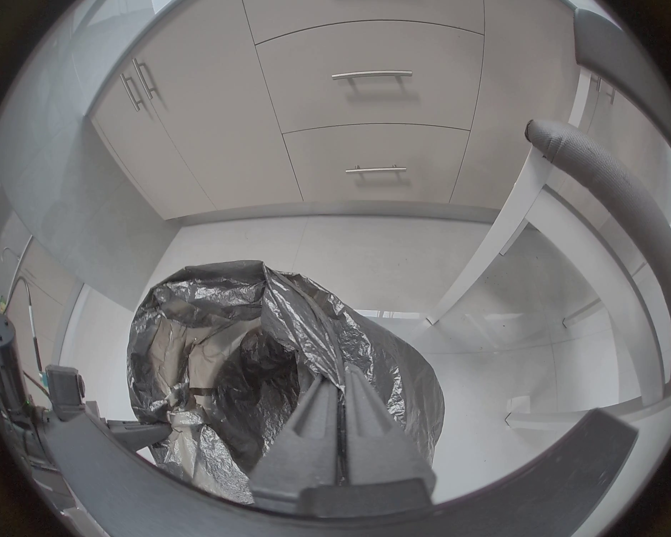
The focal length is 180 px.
Looking through the camera, the spot at pixel <465, 318> is about 413 millimetres away.
The range from the camera to the spot at pixel <432, 199> is 490 millimetres.
How much farther the spot at pixel <355, 303> is than the spot at pixel <431, 356> from the camera: 102 millimetres.
The spot at pixel <430, 291> lies at roughly 470 millimetres from the camera.
The spot at pixel <479, 399> lies at roughly 302 millimetres from the camera.
